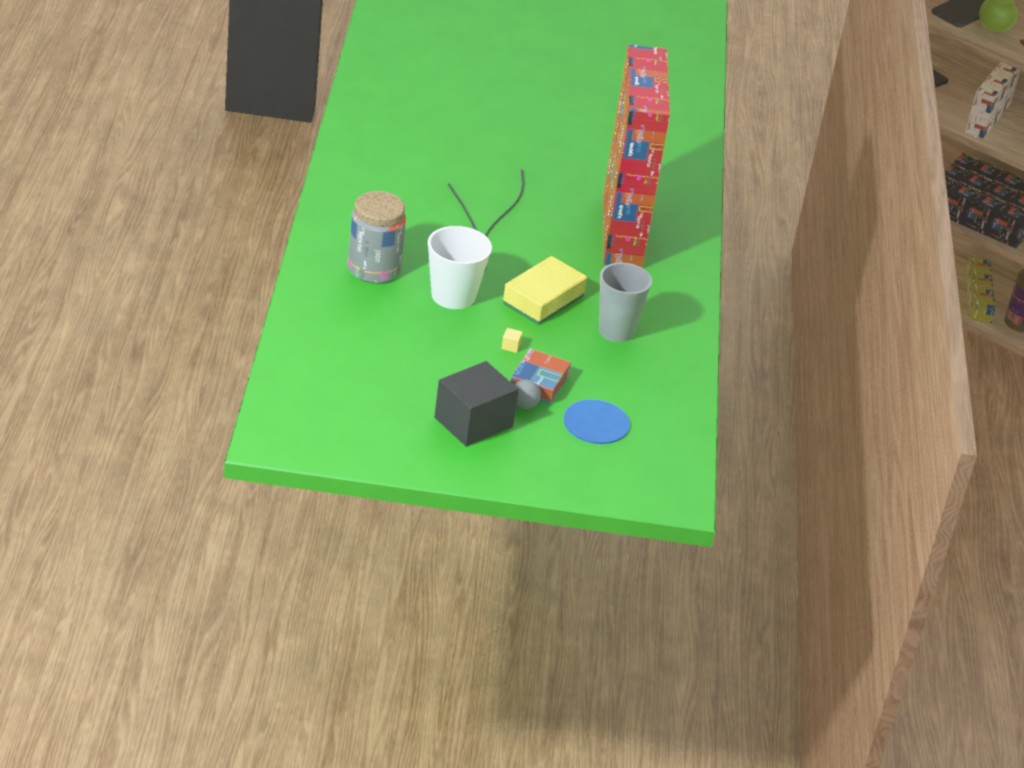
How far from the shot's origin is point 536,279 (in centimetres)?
331.7

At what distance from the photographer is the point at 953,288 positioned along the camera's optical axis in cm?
314.3

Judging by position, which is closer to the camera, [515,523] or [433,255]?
[433,255]

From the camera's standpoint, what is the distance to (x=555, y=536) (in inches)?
164.55

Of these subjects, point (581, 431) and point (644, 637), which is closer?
point (581, 431)

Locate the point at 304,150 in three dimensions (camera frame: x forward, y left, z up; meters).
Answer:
(5.070, 0.455, 0.512)

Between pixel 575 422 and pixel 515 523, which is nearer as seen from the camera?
pixel 575 422

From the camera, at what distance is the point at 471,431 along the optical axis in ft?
10.015

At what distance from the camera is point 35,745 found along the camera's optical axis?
3.657 metres

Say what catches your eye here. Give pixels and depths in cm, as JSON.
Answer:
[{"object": "coaster", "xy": [596, 421], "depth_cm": 313.2}]

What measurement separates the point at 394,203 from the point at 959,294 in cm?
195.7

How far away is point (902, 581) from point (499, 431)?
58.5cm

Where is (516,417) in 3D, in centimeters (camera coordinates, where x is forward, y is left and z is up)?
(312.6, -0.6, -4.5)

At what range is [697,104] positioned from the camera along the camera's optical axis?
381.5cm

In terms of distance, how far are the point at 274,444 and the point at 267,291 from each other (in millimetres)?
1661

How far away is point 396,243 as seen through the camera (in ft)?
10.798

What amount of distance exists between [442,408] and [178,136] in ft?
7.073

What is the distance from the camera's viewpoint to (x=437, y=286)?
3.283m
